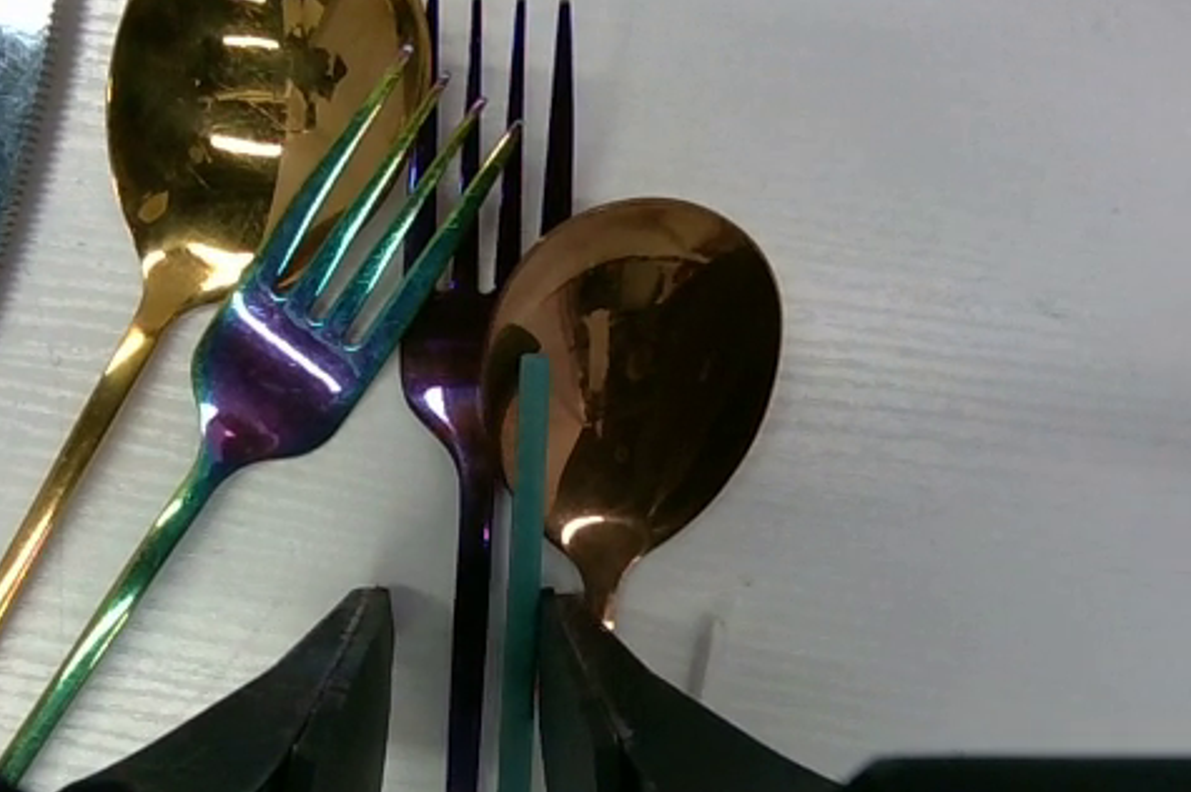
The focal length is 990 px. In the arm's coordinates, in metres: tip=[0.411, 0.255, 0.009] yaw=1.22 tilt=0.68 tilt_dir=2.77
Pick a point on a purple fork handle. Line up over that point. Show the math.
Purple fork handle: pixel (470, 527)
Spot straight below the gripper: (460, 611)
Error right in the image ≈ 0.002 m
Error up in the image ≈ 0.012 m
Image right, in the arm's axes = (cos(yaw), sin(yaw)) = (cos(1.22), sin(1.22)) = (0.344, 0.939)
Image up, in the arm's axes = (-sin(yaw), cos(yaw)) = (-0.939, 0.344)
Move = error right * image right + error up * image up = 0.002 * (0.344, 0.939) + 0.012 * (-0.939, 0.344) = (-0.011, 0.006) m
New position = tip + move = (0.411, 0.255) + (-0.011, 0.006) = (0.400, 0.261) m
Distance to move = sqrt((-0.011)^2 + 0.006^2) = 0.013 m
Lined up before moving (within 0.02 m)? 0.013 < 0.02, so yes
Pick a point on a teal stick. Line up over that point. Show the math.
Teal stick: pixel (525, 630)
Spot straight below the gripper: (460, 611)
Error right in the image ≈ 0.009 m
Error up in the image ≈ -0.002 m
Image right, in the arm's axes = (cos(yaw), sin(yaw)) = (cos(1.22), sin(1.22)) = (0.344, 0.939)
Image up, in the arm's axes = (-sin(yaw), cos(yaw)) = (-0.939, 0.344)
Move = error right * image right + error up * image up = 0.009 * (0.344, 0.939) + (-0.002) * (-0.939, 0.344) = (0.005, 0.008) m
New position = tip + move = (0.411, 0.255) + (0.005, 0.008) = (0.416, 0.263) m
Distance to move = sqrt(0.005^2 + 0.008^2) = 0.009 m
Lined up before moving (within 0.02 m)? 0.009 < 0.02, so yes
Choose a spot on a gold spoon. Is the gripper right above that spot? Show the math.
Gold spoon: pixel (234, 53)
Spot straight below the gripper: (460, 611)
Error right in the image ≈ -0.025 m
Error up in the image ≈ 0.075 m
Image right, in the arm's axes = (cos(yaw), sin(yaw)) = (cos(1.22), sin(1.22)) = (0.344, 0.939)
Image up, in the arm's axes = (-sin(yaw), cos(yaw)) = (-0.939, 0.344)
Move = error right * image right + error up * image up = -0.025 * (0.344, 0.939) + 0.075 * (-0.939, 0.344) = (-0.079, 0.002) m
New position = tip + move = (0.411, 0.255) + (-0.079, 0.002) = (0.332, 0.257) m
Distance to move = sqrt((-0.079)^2 + 0.002^2) = 0.079 m
Lined up (within 0.02 m)? 0.079 >= 0.02, so no
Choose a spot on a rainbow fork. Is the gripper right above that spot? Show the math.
Rainbow fork: pixel (279, 367)
Spot straight below the gripper: (460, 611)
Error right in the image ≈ -0.025 m
Error up in the image ≈ 0.037 m
Image right, in the arm's axes = (cos(yaw), sin(yaw)) = (cos(1.22), sin(1.22)) = (0.344, 0.939)
Image up, in the arm's axes = (-sin(yaw), cos(yaw)) = (-0.939, 0.344)
Move = error right * image right + error up * image up = -0.025 * (0.344, 0.939) + 0.037 * (-0.939, 0.344) = (-0.043, -0.011) m
New position = tip + move = (0.411, 0.255) + (-0.043, -0.011) = (0.368, 0.244) m
Distance to move = sqrt((-0.043)^2 + (-0.011)^2) = 0.044 m
Lined up (within 0.02 m)? 0.044 >= 0.02, so no
